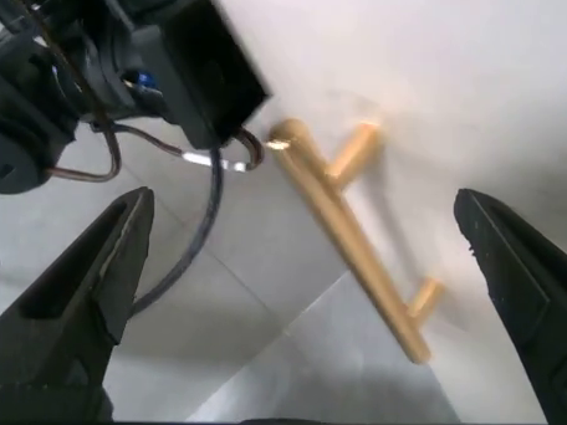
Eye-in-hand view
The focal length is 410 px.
If you measured straight from the surface at x=159, y=329 to the surface at x=18, y=250 with a ruler, what would you get? A rough figure will do.
Answer:
29 cm
What distance separates the surface at x=313, y=341 from the camera? A rough figure will do.
Answer:
86 cm
What is the distance between the camera and the surface at x=18, y=250? A rough figure will do.
Answer:
57 cm
Work out how far the surface at x=69, y=72 is from the surface at x=313, y=341. A rough figure will do.
Answer:
76 cm
